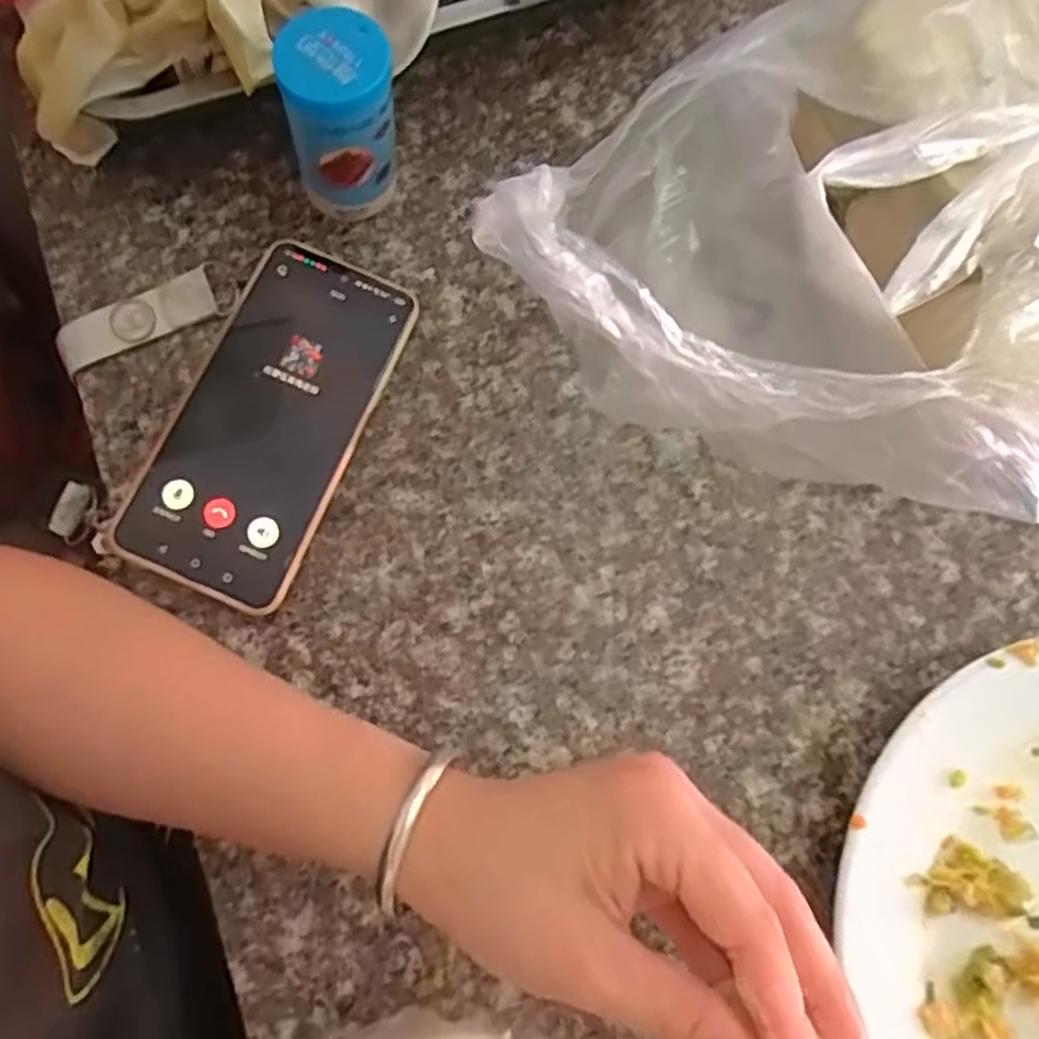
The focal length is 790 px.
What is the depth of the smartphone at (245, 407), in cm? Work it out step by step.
Edges: (341, 260), (185, 586)
Actual size across the view ≈ 16.4 cm
Size in pixels = √((341 - 185)² + (586 - 260)²) = 361 px
Distance = focal length × actual size / size in pixels = 790 × 16.4 / 361 = 35.9 cm
